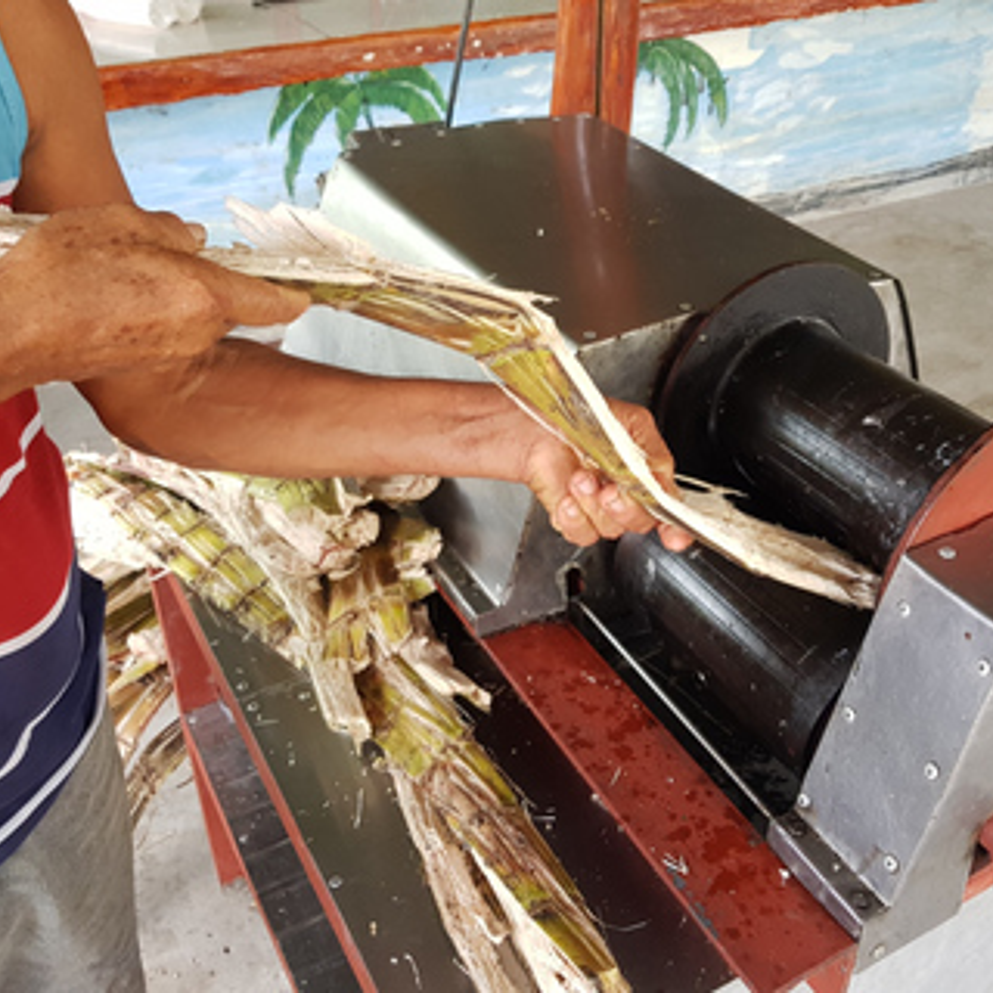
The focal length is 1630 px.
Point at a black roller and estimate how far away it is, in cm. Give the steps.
Pixel: (811, 411)
Endpoints: (702, 324), (923, 498)
Apparent size = sqrt((923 - 702)**2 + (498 - 324)**2) = 281 px
Actual size ~ 17.3 cm
Distance from the camera = focal length * actual size / apparent size = 1630 * 17.3 / 281 = 100.4 cm
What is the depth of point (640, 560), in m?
1.043
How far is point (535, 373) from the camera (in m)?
0.883
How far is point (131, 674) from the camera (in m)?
1.465
